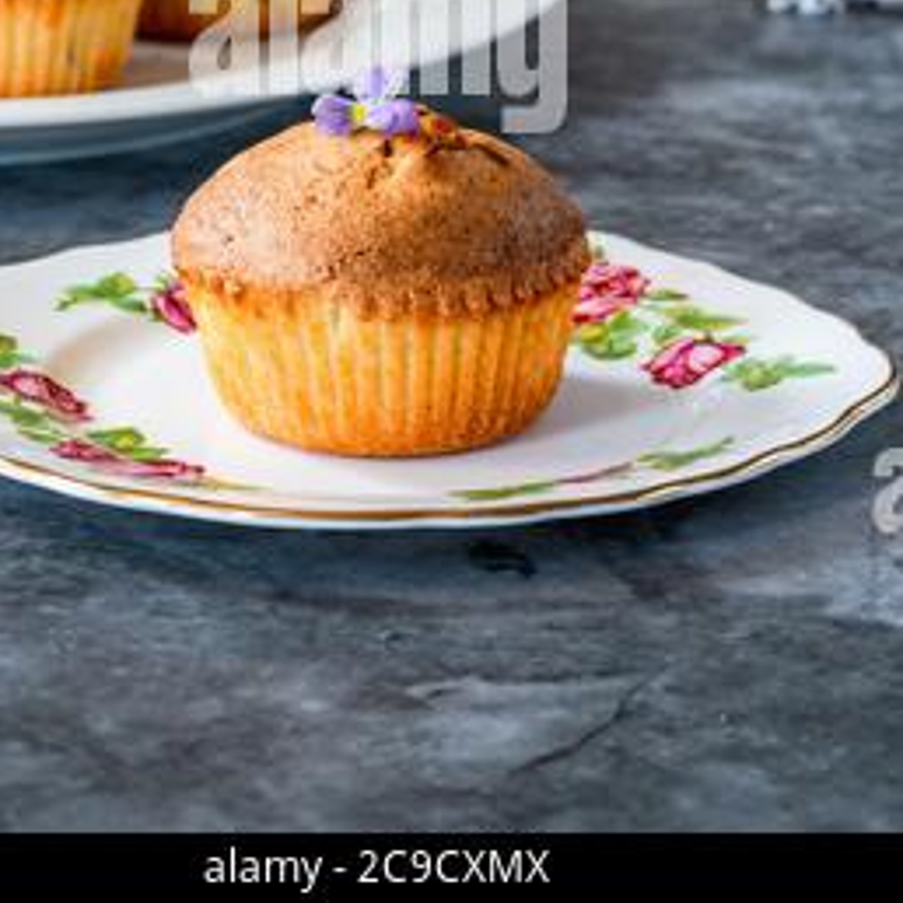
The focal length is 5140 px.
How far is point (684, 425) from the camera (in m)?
1.033
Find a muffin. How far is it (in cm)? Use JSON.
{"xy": [383, 285], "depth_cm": 101.9}
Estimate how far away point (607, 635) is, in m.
0.977
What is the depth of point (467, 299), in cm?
102.1
